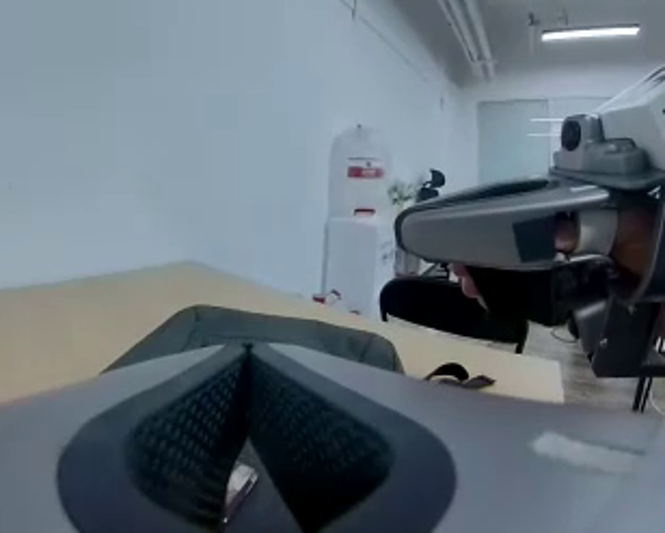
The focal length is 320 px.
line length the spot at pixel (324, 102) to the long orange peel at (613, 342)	can't see any long orange peel
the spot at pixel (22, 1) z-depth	356 mm
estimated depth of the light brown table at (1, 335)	369 mm
